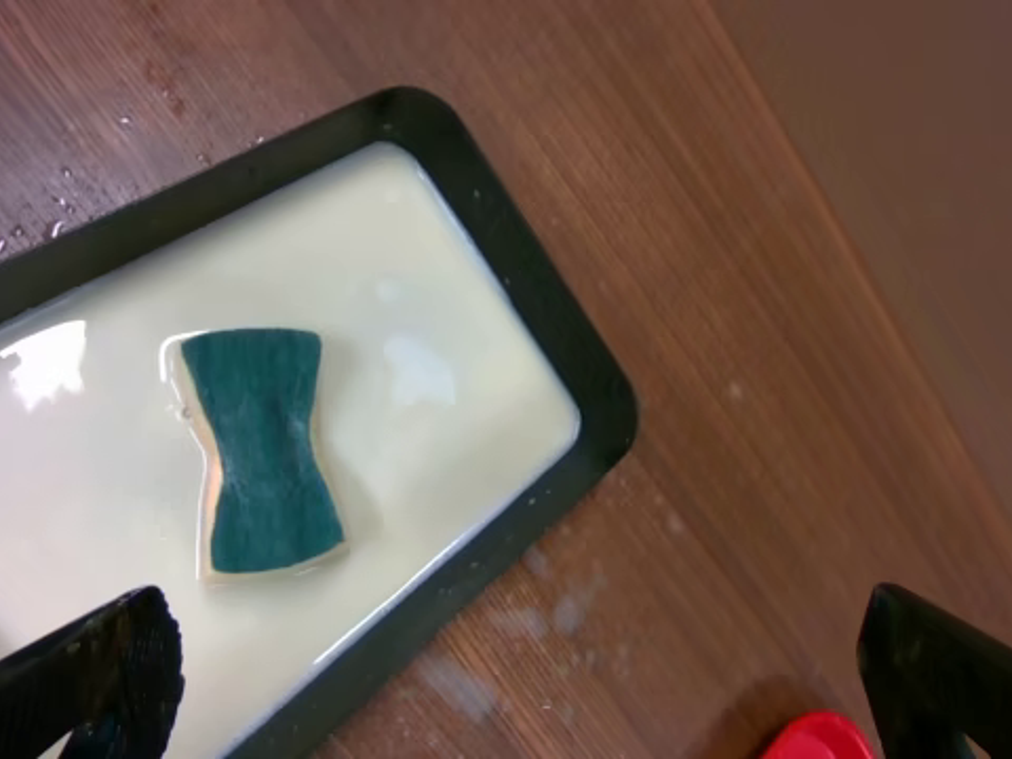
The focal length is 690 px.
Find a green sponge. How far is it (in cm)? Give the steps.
Pixel: (249, 365)
Endpoints: (248, 330), (277, 568)
Size in the image = sqrt((277 - 248)**2 + (568 - 330)**2) = 240 px
Physical size ~ 8.6 cm
Distance = focal length * physical size / size in the image = 690 * 8.6 / 240 = 24.7 cm
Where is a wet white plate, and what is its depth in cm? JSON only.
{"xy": [24, 464], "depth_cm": 23.6}
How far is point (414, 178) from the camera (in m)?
0.323
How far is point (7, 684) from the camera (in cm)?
6.7
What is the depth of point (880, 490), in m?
0.443
